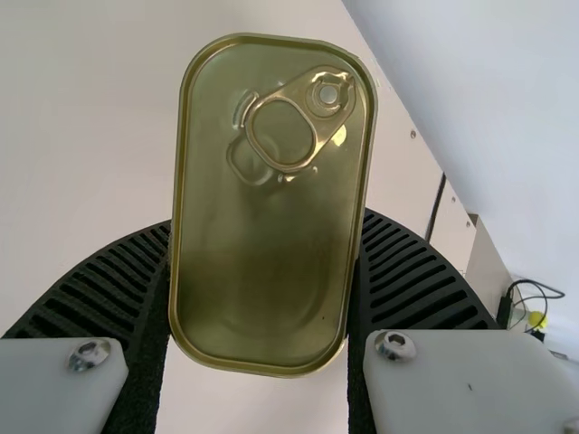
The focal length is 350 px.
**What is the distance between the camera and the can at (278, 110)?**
9.5 centimetres.

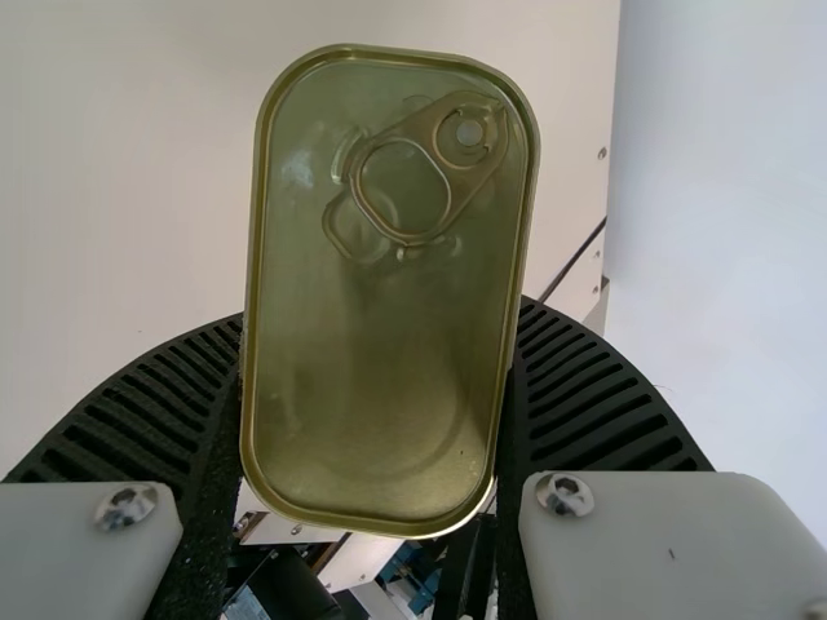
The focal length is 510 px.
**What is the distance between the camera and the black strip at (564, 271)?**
75.4 centimetres.

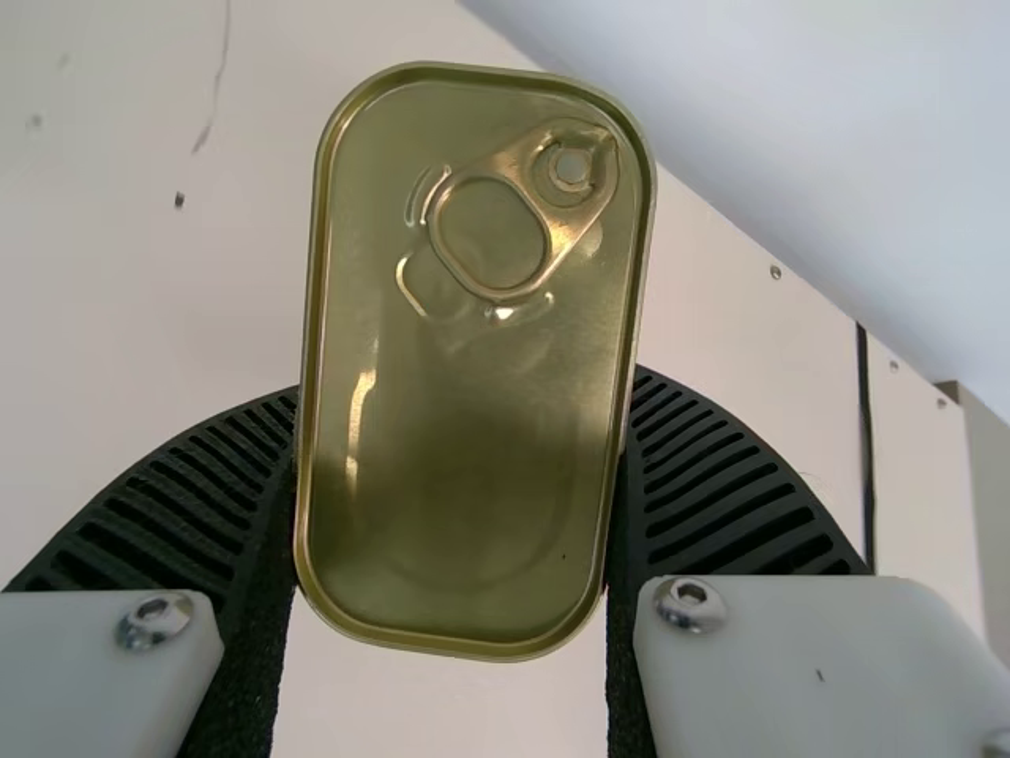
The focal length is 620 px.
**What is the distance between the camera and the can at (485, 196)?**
9.6 centimetres.

